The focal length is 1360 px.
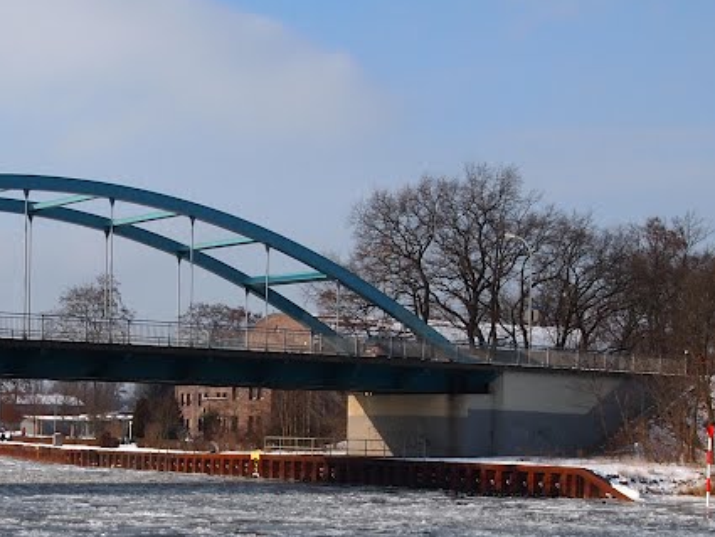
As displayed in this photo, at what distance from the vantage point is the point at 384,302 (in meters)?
62.9

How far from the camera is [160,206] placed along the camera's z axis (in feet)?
190

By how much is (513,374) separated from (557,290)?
18.5 m

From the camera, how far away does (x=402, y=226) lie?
77.1m

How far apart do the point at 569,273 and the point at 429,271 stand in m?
7.97

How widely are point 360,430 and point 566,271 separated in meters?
17.9

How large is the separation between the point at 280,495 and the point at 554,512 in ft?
34.7

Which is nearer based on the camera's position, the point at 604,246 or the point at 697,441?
the point at 697,441

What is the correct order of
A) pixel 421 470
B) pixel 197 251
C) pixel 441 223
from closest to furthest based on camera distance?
pixel 421 470 → pixel 197 251 → pixel 441 223

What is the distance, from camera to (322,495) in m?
45.1

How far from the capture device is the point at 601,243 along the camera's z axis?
8034cm

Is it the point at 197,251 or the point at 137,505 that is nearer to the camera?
the point at 137,505

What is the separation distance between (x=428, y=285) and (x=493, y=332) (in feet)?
14.7

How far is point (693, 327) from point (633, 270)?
27.9 ft

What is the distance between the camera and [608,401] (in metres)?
64.4

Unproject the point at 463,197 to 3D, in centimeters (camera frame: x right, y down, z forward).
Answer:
(574, -381, 7696)

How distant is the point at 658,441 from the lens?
204 feet

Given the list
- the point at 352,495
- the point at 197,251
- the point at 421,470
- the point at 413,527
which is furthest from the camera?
the point at 197,251

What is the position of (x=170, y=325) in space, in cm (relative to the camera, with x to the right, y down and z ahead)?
(-727, 220, 5265)

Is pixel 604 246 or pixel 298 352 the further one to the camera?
pixel 604 246

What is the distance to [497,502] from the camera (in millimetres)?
42890

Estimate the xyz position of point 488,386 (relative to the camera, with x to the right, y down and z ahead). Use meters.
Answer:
(5.78, 5.25, 61.03)

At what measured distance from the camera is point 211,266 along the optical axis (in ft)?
210
